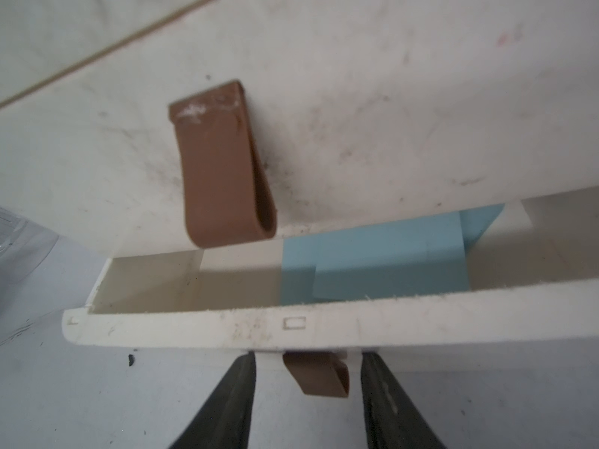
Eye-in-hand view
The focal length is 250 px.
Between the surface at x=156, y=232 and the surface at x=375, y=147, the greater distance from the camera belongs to the surface at x=156, y=232.
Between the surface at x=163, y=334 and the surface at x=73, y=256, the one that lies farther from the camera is the surface at x=73, y=256.
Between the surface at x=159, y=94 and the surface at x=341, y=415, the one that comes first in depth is the surface at x=159, y=94.
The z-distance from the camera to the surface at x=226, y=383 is 3.0 inches.
